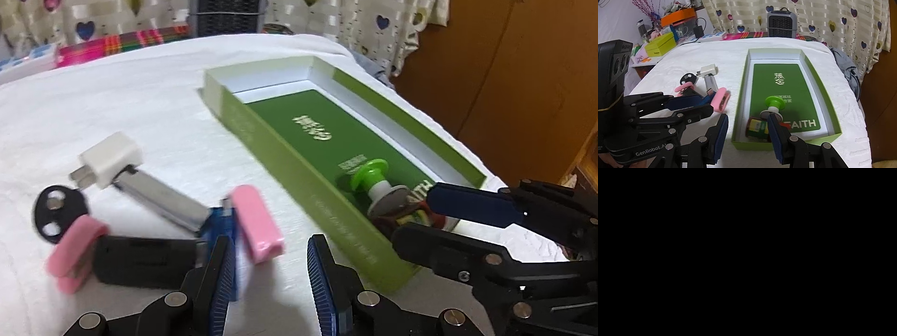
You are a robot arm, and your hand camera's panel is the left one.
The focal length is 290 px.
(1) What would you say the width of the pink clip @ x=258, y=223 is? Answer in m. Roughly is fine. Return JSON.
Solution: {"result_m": 0.02}
